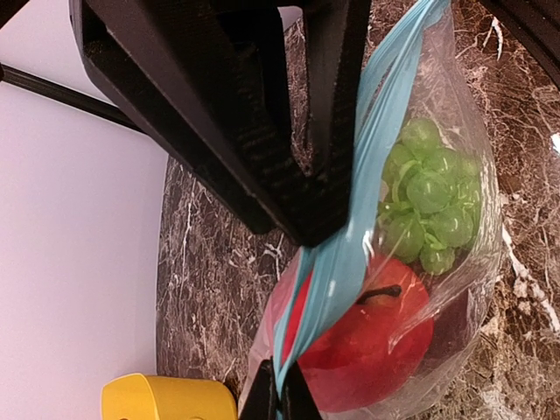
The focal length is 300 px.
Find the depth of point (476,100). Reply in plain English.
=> By my estimate, point (476,100) is 20.7 cm from the camera.
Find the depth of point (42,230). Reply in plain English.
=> By my estimate, point (42,230) is 48.9 cm from the camera.
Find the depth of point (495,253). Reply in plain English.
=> By my estimate, point (495,253) is 17.4 cm from the camera.
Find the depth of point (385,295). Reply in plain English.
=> By my estimate, point (385,295) is 11.7 cm from the camera.
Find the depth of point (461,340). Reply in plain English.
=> By my estimate, point (461,340) is 17.3 cm from the camera.
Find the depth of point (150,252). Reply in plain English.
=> By my estimate, point (150,252) is 64.8 cm from the camera.
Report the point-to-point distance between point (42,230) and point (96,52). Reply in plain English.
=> The vector from point (42,230) to point (96,52) has a length of 60.7 cm.
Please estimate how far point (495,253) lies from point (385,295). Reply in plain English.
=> As the crow flies, point (495,253) to point (385,295) is 12.7 cm.
